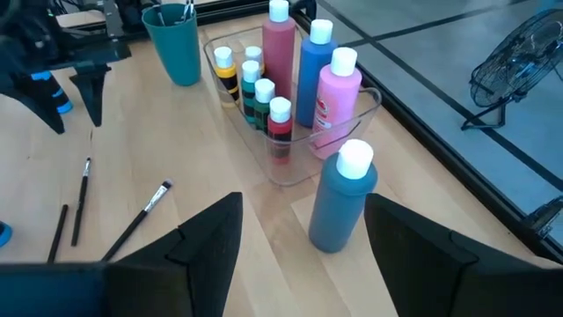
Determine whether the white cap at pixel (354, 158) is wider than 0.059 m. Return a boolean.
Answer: false
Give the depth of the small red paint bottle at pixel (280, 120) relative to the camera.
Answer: 0.367 m
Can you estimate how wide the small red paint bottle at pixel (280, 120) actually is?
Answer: 0.030 m
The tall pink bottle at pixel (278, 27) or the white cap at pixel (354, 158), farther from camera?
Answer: the tall pink bottle
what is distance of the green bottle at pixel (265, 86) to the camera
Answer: 0.382 m
